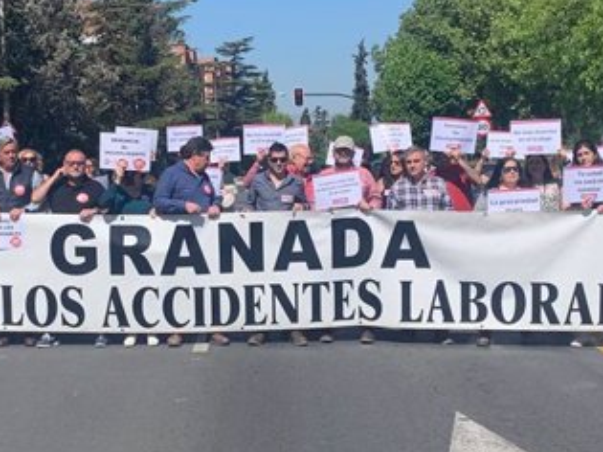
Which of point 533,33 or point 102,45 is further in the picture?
point 102,45

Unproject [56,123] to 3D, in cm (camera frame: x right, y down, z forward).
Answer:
(-951, -398, 4868)

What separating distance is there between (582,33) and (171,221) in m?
26.7

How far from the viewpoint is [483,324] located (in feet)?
37.1

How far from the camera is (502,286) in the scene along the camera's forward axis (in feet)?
37.1

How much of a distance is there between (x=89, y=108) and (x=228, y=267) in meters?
39.1

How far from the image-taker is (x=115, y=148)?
12.7m

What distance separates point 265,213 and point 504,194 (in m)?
2.25

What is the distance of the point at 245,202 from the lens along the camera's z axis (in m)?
12.5

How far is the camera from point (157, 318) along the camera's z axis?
11.4m

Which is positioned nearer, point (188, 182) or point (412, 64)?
point (188, 182)

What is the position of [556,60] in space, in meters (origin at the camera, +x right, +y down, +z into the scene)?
(7.62, -4.97, 38.42)

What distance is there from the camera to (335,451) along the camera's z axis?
23.7 ft

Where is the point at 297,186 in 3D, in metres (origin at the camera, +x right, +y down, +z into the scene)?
(-0.04, -0.38, 12.12)

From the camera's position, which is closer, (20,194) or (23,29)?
(20,194)

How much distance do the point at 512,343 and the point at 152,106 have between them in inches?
2317

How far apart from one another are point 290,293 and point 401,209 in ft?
4.70

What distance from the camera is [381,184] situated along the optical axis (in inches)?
544

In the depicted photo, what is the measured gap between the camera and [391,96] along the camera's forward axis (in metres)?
74.7

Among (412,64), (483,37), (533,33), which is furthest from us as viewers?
(412,64)

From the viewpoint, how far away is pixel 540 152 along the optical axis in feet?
46.9

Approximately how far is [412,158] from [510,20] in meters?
33.1

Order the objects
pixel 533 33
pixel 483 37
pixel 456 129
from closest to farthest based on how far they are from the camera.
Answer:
pixel 456 129 → pixel 533 33 → pixel 483 37
